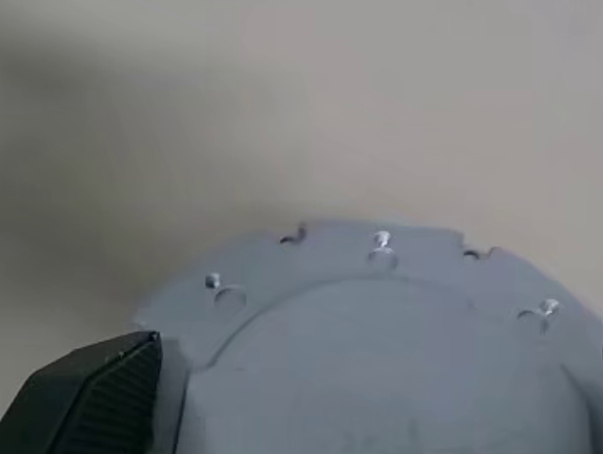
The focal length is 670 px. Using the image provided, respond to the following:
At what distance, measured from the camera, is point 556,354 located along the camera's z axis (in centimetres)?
10.0

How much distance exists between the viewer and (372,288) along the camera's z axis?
0.339 feet

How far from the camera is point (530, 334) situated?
0.103 m

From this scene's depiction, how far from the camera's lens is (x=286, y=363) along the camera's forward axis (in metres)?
0.094

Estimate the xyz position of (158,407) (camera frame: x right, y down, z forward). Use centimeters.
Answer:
(-2.0, 2.5, 9.3)

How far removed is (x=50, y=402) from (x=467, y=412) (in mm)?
53

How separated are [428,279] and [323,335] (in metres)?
0.022

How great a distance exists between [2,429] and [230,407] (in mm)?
31

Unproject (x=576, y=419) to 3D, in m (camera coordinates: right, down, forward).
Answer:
(0.038, 0.026, 0.090)

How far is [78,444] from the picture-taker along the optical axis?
0.221ft

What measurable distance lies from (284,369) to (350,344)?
0.034 ft

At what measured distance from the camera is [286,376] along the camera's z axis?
93 millimetres

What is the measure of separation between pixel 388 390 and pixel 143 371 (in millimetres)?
33

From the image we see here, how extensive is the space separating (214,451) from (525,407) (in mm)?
42

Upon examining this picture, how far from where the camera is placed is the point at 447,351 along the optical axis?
0.314 feet

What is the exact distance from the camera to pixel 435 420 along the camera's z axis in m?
0.088

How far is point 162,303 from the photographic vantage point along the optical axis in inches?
4.18

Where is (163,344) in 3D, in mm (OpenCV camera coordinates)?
(-21, 18, 100)
